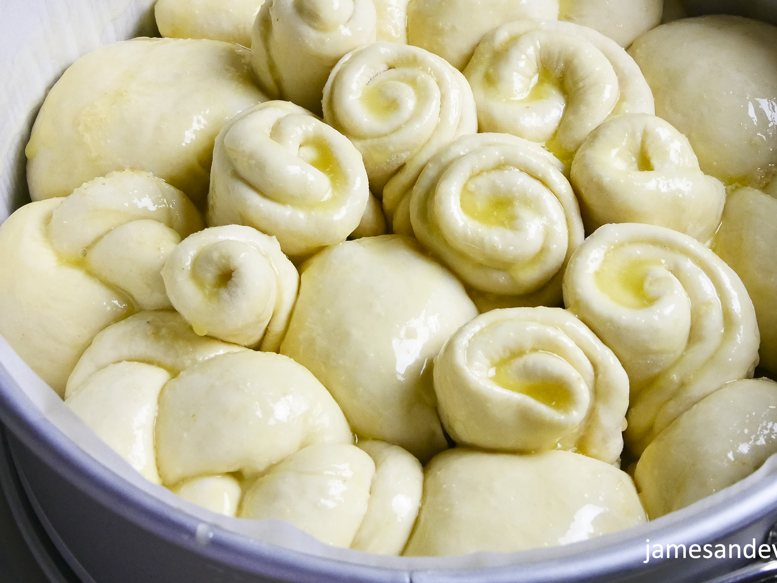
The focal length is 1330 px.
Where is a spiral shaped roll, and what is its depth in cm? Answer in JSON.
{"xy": [662, 318], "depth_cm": 32.9}
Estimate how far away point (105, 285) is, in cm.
34.6
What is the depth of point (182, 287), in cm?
32.4
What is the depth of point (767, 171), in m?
0.38
